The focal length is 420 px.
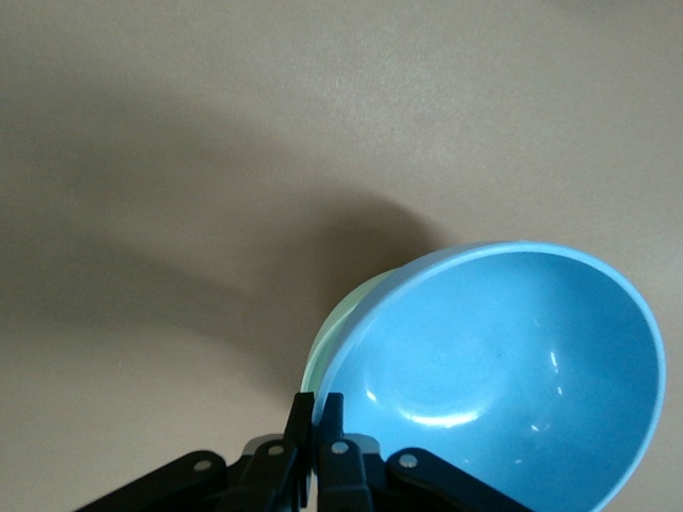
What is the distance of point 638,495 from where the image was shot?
0.342 meters

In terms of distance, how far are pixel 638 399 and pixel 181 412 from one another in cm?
23.4

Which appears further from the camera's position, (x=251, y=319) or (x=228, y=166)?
(x=251, y=319)

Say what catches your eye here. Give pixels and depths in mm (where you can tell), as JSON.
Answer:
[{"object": "blue bowl", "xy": [501, 364], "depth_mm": 181}, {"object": "pale green bowl", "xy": [339, 325]}]

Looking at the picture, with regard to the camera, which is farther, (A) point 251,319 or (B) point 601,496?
(A) point 251,319

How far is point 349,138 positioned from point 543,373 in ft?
0.465

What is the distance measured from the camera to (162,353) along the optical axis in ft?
0.772

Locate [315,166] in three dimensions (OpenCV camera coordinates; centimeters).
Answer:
(-1.5, -4.8, 21.2)

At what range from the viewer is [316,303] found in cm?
23.9

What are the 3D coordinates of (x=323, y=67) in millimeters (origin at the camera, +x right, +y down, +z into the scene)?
(-10, -92, 197)

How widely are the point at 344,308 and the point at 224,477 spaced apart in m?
0.122

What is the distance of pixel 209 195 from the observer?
0.209 meters

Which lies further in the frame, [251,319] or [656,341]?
[251,319]

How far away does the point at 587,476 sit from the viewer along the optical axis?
6.20 inches

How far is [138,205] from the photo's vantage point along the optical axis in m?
0.206

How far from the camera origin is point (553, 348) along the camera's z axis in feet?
0.557

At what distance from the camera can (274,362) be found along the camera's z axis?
0.812 ft

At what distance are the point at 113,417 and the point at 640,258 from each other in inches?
13.48
